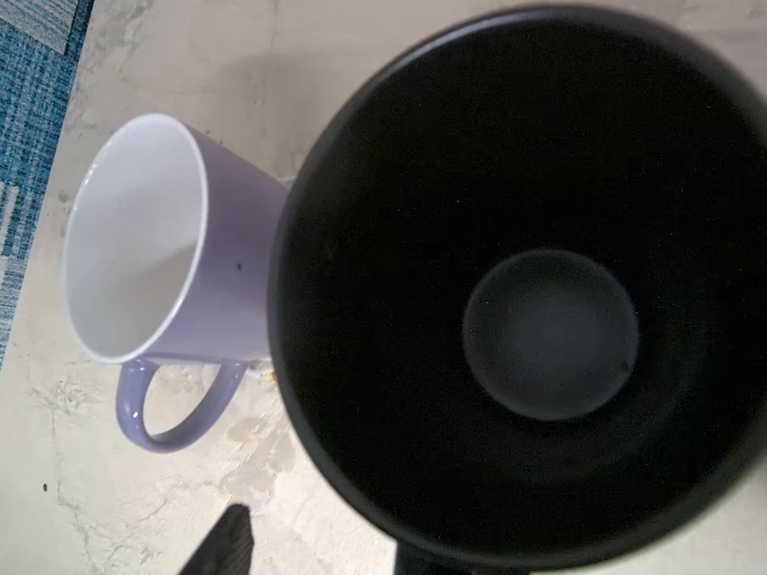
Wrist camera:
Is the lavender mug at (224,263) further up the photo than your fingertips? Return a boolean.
true
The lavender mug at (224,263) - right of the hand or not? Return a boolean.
false
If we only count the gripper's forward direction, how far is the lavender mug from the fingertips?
about 7.2 centimeters
